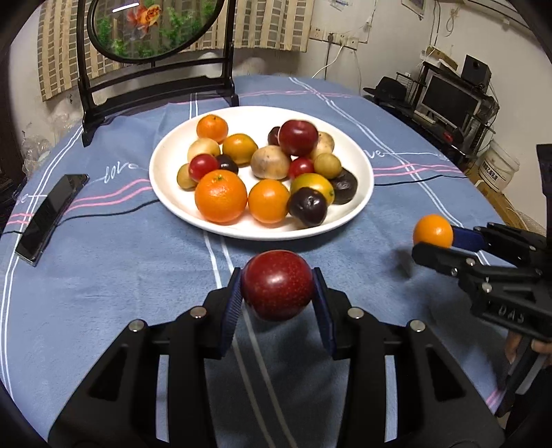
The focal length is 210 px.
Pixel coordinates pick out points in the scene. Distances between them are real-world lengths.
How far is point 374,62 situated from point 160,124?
1401 mm

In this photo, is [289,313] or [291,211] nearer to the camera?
[289,313]

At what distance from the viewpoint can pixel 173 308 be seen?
0.130m

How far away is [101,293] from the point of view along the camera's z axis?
0.124m

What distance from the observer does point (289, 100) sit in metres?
0.421

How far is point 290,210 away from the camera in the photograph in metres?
0.159

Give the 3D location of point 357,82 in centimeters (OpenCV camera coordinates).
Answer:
(53.5, -88.9, 110.2)

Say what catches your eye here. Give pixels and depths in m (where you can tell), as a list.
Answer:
- white plate (359, 162): 0.243 m
- monitor (452, 100)
- dark red plum (277, 285): 0.090 m
- black phone (52, 210)

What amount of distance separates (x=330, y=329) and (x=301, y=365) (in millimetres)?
73

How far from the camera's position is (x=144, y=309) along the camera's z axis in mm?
125

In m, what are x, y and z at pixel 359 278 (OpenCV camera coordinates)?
(0.071, 0.051, 0.166)

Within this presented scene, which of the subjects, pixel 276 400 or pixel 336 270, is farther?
pixel 336 270

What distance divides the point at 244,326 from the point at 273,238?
65 mm

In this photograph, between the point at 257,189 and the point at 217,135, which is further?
the point at 217,135

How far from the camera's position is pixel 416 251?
12.9cm

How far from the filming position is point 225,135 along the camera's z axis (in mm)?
265

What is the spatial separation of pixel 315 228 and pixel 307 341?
83 millimetres

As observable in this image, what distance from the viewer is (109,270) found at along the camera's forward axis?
5.46 inches
